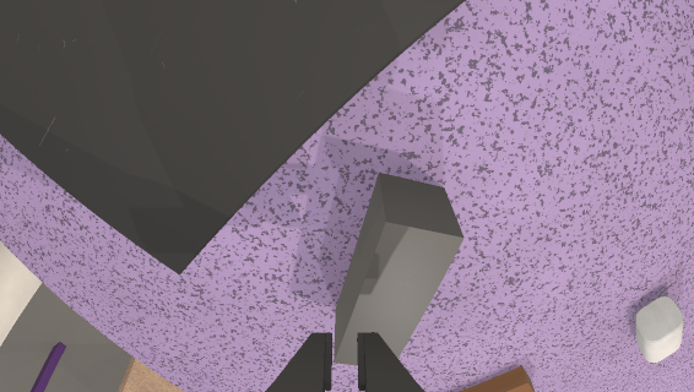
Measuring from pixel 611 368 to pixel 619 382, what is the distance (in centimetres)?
4.3

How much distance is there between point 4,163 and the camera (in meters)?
0.135

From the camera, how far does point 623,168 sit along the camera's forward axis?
0.137m

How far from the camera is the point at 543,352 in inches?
8.09

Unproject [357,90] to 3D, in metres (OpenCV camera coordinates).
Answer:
(0.002, -0.023, 0.080)

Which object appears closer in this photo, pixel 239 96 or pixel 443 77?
pixel 239 96

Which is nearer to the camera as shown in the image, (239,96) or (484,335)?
(239,96)

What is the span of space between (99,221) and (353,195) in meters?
0.121

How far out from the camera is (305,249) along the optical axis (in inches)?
6.35

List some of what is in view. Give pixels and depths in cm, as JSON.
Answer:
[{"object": "block", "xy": [395, 263], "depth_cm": 12.3}, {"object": "charger", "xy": [659, 328], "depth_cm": 16.8}]

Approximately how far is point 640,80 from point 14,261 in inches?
23.12

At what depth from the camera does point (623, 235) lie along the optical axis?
15.6cm

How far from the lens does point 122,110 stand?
0.263 ft

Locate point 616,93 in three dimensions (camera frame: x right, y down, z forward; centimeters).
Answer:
(10.6, -4.3, 12.0)

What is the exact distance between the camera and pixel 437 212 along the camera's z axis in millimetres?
126

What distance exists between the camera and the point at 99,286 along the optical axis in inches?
6.97

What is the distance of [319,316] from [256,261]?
0.046 metres
